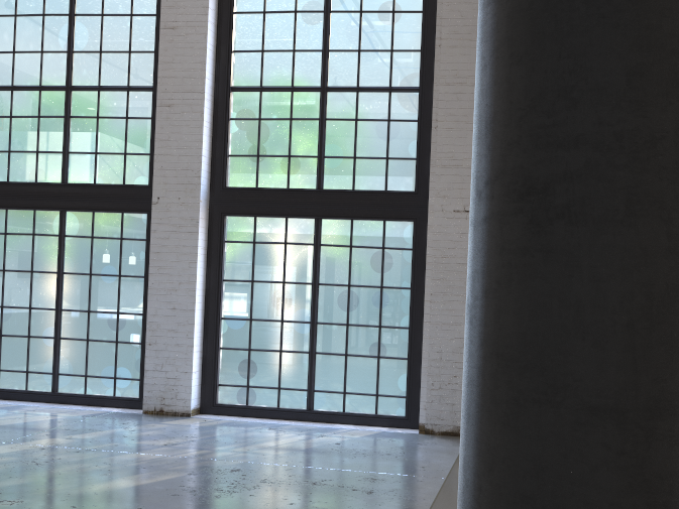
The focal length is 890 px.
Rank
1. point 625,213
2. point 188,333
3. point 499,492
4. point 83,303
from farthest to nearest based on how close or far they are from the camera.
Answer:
point 83,303 → point 188,333 → point 499,492 → point 625,213

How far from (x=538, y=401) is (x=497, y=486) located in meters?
0.17

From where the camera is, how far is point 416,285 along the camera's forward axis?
9.41 meters

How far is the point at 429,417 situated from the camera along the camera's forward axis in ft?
29.7

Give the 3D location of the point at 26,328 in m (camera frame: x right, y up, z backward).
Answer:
(-3.60, -0.85, -10.48)

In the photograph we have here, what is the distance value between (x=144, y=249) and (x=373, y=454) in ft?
12.6

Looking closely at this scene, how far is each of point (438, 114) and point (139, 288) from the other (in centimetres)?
387

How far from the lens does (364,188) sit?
380 inches

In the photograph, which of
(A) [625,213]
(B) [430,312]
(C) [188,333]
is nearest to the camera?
(A) [625,213]

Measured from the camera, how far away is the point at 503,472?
151 centimetres

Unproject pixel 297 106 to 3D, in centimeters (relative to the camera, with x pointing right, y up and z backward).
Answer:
(-46, 162, -986)

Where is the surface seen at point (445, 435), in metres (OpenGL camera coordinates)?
(1.08, -1.84, -8.99)

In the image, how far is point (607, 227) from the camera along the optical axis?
4.70ft

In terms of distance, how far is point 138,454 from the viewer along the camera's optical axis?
7542 mm

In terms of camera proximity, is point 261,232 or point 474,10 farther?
point 261,232

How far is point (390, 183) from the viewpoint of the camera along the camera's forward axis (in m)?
9.58

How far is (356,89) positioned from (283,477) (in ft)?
14.9

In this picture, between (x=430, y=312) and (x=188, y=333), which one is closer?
(x=430, y=312)

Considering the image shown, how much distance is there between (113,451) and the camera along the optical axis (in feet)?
25.1

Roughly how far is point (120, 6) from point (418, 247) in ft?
14.5

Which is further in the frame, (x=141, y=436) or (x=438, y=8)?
(x=438, y=8)

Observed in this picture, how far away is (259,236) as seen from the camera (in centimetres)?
989

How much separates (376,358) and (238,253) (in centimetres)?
192
